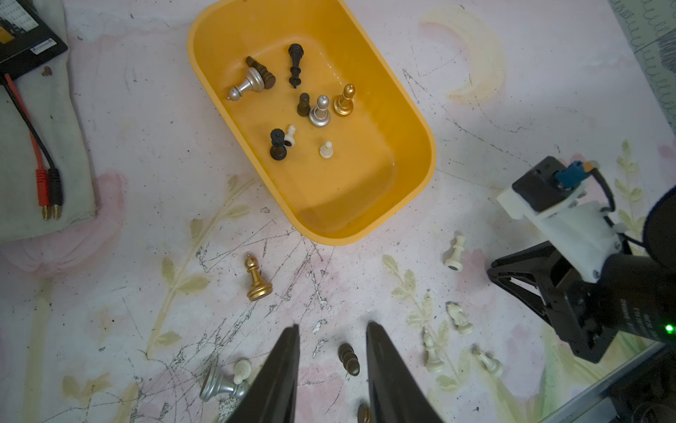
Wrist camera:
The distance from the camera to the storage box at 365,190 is 0.28 m.
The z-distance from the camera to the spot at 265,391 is 0.06 m.
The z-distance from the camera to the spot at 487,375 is 0.27 m.
